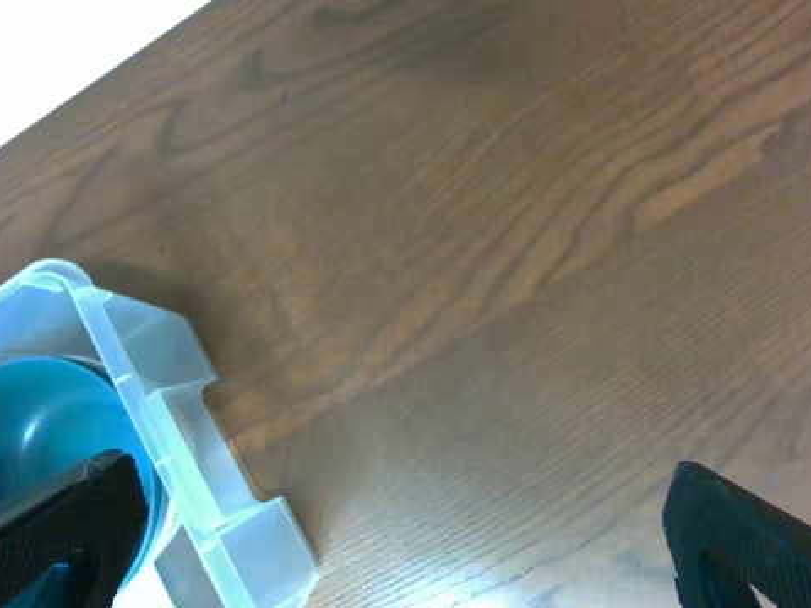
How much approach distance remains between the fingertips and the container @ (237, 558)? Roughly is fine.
approximately 15 cm
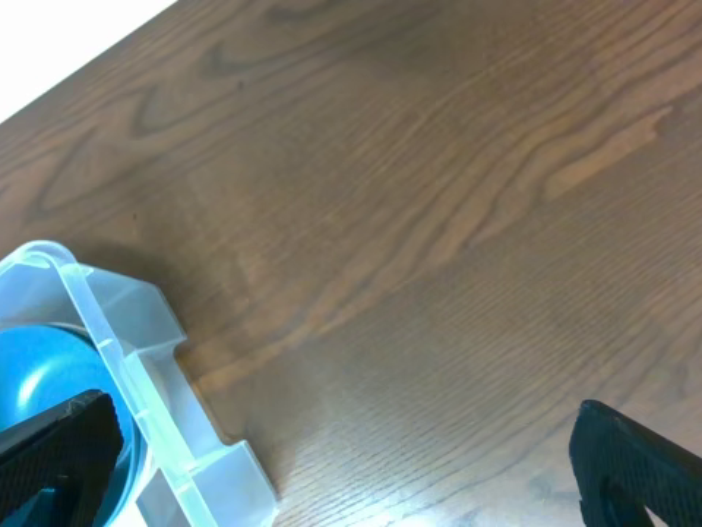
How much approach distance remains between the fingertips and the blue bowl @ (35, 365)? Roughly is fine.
approximately 25 cm
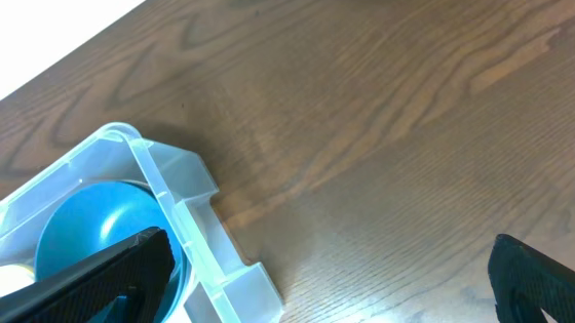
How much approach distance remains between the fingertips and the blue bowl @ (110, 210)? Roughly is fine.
approximately 24 cm
